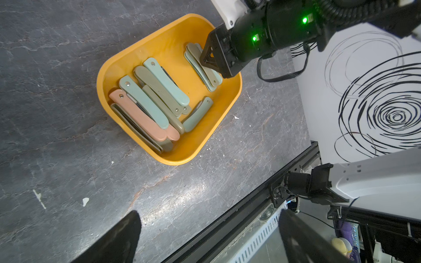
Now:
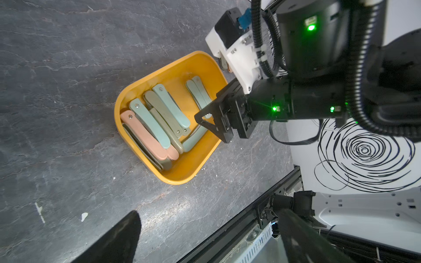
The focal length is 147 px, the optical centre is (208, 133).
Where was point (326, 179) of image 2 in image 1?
[349, 153]
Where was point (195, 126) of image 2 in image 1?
[195, 104]
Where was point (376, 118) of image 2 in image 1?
moved
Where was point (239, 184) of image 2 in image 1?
[249, 163]
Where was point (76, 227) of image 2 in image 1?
[79, 212]
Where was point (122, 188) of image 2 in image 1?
[122, 172]
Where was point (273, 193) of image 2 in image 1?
[288, 171]
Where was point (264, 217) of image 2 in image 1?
[279, 196]
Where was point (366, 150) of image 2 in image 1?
[399, 116]
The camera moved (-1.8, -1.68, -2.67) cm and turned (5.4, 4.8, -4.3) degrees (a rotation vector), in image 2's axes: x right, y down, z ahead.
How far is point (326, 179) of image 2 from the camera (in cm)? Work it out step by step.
Same point in image 1: (349, 153)
Lens distortion: small
Corrected for the turn = (349, 153) rotated by (-5.4, -4.8, 4.3) degrees = (327, 175)
Shift in y = 175 - 179 = -4 px, too small to triangulate
Depth by eye: about 64.3 cm
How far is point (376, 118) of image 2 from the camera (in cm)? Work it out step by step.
Same point in image 1: it moved, so can't triangulate
Depth by eye: about 12.8 cm
